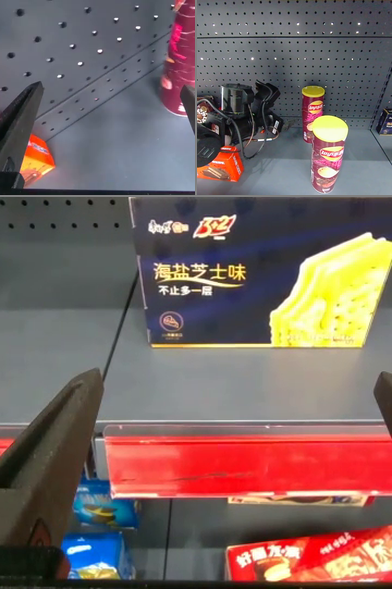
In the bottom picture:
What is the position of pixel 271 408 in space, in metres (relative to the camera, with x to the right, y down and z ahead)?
(0.050, 0.011, 0.232)

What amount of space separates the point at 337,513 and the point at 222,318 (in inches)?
19.94

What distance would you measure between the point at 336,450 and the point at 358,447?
14 mm

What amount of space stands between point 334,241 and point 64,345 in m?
0.210

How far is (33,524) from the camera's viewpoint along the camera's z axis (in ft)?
0.249

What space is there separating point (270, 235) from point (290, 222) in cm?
1.4

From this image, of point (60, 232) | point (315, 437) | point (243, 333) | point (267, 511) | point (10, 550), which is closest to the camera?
point (10, 550)

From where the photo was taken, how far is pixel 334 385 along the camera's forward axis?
0.247 m

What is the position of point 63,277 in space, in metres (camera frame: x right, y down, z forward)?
(-0.133, -0.117, 0.369)

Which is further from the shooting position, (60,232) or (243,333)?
(60,232)

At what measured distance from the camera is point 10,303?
33.4cm

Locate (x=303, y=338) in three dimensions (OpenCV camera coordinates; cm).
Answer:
(8.4, -4.3, 27.6)

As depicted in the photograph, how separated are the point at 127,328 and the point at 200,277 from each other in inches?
3.41

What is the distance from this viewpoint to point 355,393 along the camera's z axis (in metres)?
0.240

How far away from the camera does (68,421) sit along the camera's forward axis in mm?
99

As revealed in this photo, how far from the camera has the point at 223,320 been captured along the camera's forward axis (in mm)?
269

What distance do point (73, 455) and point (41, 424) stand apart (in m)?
0.012

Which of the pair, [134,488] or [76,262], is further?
[76,262]

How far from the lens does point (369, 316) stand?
258 millimetres

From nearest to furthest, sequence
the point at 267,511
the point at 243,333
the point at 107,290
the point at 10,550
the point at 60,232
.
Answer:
the point at 10,550 < the point at 243,333 < the point at 107,290 < the point at 60,232 < the point at 267,511

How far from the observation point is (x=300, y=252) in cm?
23.2

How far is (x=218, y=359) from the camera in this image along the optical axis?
0.272 meters

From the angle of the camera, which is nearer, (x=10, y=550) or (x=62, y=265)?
(x=10, y=550)
